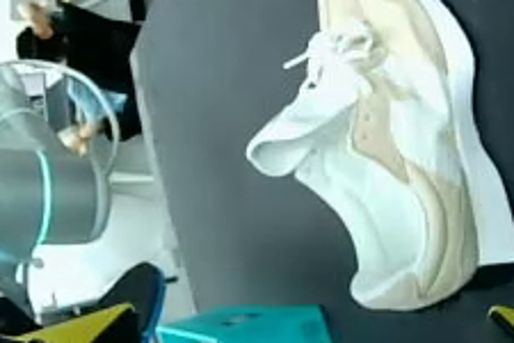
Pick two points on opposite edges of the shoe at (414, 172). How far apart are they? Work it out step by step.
Physical size: about 20.8 cm
Edge pixels: (312, 37), (486, 267)
Size in the image = sqrt((486 - 312)^2 + (267 - 37)^2) = 288 px
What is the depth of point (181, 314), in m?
3.125
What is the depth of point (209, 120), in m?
0.799
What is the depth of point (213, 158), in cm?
80.7
